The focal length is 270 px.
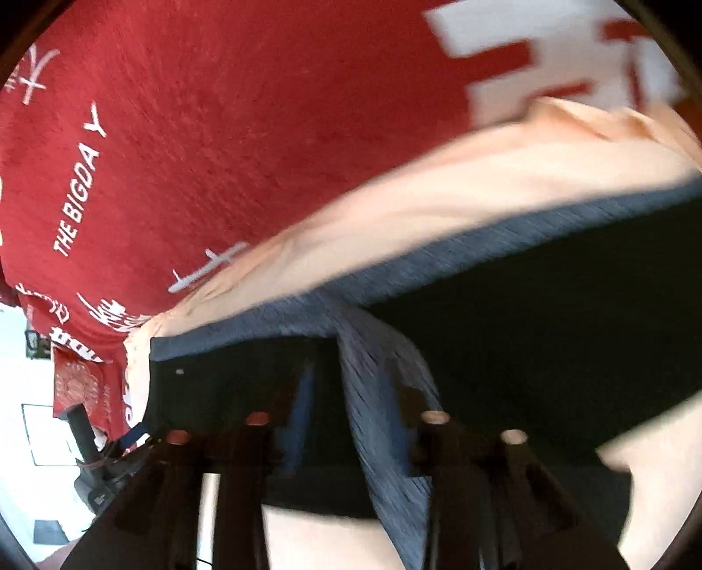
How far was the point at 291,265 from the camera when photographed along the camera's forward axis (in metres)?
0.26

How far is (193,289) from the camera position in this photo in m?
0.32

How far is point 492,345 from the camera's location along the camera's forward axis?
0.507 feet

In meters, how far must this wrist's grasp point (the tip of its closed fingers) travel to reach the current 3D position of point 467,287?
0.10

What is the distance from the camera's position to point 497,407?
142 mm

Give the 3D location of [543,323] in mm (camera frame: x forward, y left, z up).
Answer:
(141, -123, -17)

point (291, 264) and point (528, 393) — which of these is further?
point (291, 264)

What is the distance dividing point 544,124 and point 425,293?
0.579 feet

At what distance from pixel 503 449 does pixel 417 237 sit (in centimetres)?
16.6

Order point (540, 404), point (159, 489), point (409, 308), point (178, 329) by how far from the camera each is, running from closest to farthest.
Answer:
point (159, 489), point (540, 404), point (409, 308), point (178, 329)

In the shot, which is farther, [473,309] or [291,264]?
[291,264]

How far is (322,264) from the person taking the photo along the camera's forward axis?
0.797 ft

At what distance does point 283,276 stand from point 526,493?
0.26 metres

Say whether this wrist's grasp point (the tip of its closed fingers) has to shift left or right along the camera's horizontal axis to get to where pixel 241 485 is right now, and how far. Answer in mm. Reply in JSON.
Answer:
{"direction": "left", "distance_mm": 28}

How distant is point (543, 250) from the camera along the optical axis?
15.1 centimetres

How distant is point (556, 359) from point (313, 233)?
0.746ft

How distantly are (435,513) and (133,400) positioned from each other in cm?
77.6

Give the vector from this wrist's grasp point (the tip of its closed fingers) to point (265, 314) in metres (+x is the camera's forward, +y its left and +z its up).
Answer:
(0.113, 0.078, 0.020)

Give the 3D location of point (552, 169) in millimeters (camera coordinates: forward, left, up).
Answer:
(146, -153, 96)

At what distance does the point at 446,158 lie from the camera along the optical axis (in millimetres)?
190

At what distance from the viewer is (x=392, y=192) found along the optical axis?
0.21 meters

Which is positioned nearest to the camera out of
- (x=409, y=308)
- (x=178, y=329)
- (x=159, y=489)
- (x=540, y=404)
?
(x=159, y=489)

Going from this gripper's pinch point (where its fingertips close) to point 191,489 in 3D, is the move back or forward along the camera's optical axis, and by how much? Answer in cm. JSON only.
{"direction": "back", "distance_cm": 7.9}

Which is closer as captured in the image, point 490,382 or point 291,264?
point 490,382

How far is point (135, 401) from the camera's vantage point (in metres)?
0.50

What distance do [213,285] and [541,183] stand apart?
1.170ft

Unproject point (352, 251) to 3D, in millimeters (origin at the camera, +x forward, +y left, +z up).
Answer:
(230, -2, 38)
